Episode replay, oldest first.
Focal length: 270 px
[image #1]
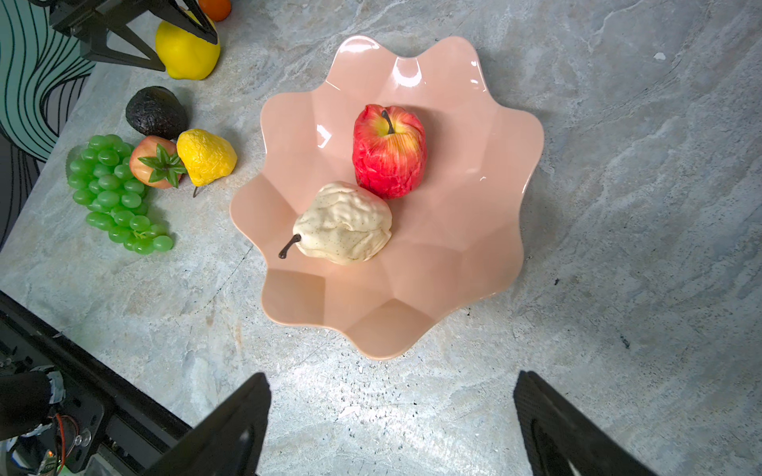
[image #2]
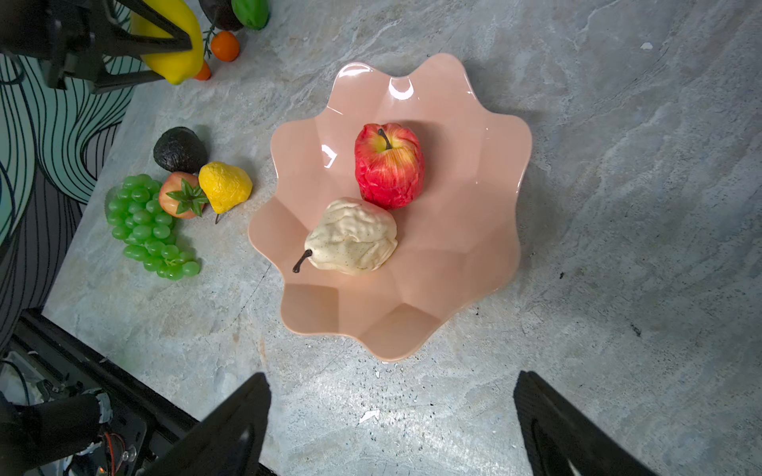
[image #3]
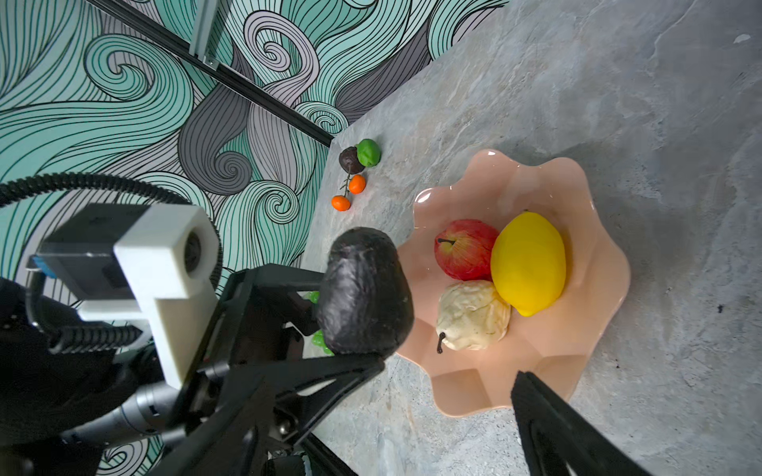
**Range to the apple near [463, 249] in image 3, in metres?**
approximately 0.274 metres

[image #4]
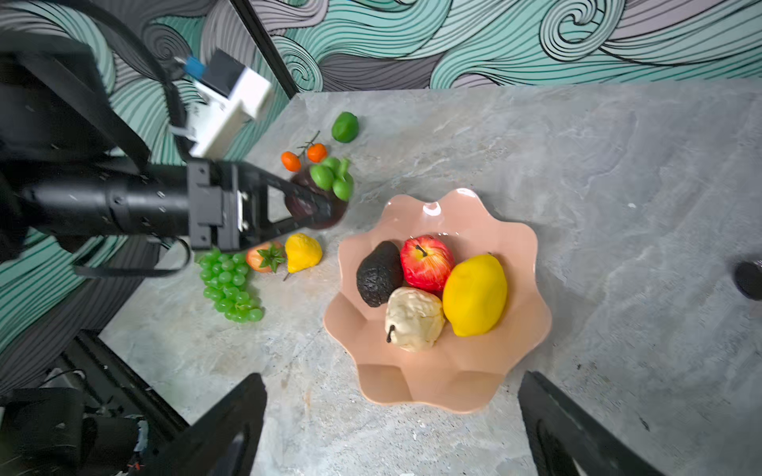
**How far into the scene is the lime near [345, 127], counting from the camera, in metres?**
approximately 0.565 metres

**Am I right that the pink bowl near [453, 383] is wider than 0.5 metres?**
no

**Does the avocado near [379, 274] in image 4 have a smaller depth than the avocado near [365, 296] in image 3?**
no

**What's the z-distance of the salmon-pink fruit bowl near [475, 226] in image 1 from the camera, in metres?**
approximately 0.215 metres

